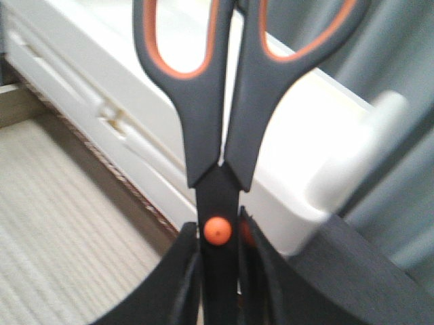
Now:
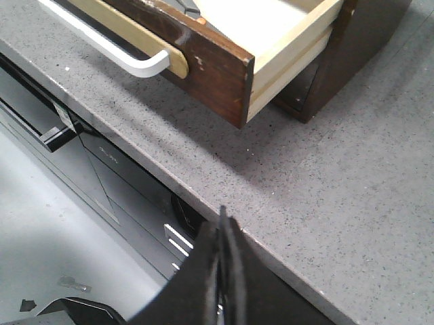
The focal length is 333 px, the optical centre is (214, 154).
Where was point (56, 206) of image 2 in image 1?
out of view
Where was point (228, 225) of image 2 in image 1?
on the gripper
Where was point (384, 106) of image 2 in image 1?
out of view
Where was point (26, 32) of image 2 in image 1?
out of view
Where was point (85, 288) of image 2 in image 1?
out of view
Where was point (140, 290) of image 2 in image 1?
out of view
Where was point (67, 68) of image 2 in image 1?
out of view
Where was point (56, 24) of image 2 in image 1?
out of view
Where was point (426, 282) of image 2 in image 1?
out of view
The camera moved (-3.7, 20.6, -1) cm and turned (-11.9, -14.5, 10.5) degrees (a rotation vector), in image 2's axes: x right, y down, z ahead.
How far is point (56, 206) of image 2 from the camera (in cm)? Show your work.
Same point in image 1: out of view, so can't triangulate
Depth ≈ 131.8 cm
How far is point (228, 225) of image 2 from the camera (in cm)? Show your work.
Same point in image 1: it moves with the camera, so can't triangulate
Depth ≈ 10.8 cm
